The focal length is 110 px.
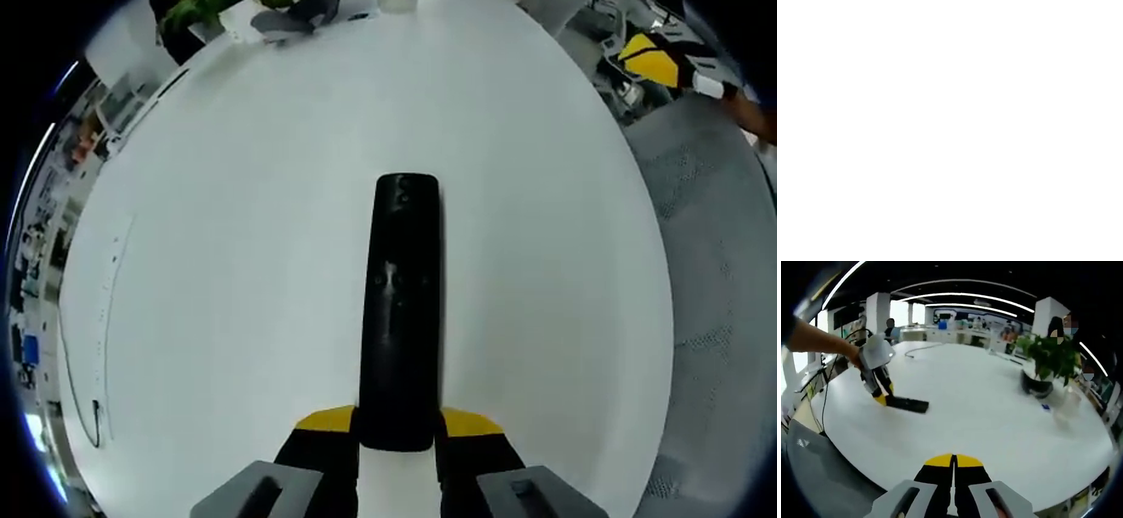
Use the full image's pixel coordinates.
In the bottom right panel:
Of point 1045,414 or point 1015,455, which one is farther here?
point 1045,414

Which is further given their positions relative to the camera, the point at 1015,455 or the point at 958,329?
the point at 958,329

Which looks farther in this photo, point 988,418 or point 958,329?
point 958,329

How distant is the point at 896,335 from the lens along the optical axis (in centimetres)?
195.3

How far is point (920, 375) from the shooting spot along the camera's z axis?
1.511 ft

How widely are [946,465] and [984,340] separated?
3620mm

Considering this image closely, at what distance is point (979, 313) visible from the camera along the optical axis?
373.4 cm

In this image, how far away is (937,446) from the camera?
0.738ft

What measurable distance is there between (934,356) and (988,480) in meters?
0.717

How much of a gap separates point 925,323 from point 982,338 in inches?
121.17

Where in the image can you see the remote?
(908, 404)

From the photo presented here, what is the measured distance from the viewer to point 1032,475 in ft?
0.529

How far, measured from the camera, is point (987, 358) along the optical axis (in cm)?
73.1

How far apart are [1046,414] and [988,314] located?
5141 mm

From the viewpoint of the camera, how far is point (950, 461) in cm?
8.7

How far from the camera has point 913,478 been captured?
16.4cm

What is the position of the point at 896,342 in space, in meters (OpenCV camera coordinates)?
(-1.225, -1.263, 2.041)

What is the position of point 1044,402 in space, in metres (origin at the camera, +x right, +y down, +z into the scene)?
(0.414, 0.011, 0.385)
